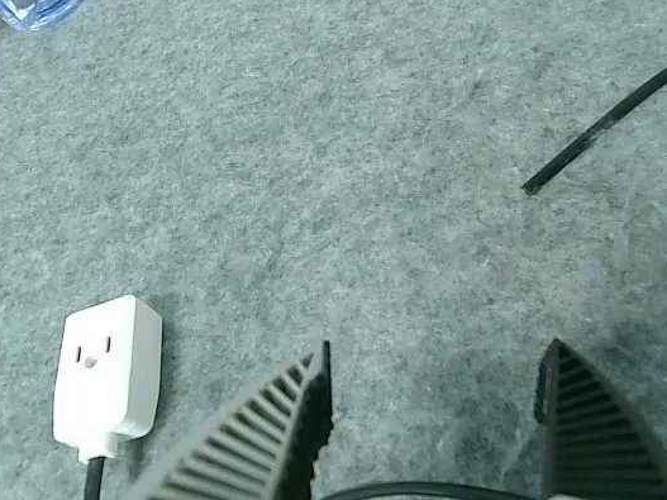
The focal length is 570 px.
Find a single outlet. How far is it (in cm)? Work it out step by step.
Position in the image: (106, 367)
Endpoints: (99, 457), (118, 298)
Size in the image = sqrt((118 - 99)**2 + (457 - 298)**2) = 160 px
Actual size ~ 4.9 cm
Depth = focal length * actual size / size in the image = 570 * 4.9 / 160 = 17.5 cm
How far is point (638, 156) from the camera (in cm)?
18.2
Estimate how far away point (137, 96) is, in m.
0.26
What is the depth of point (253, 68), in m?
0.25
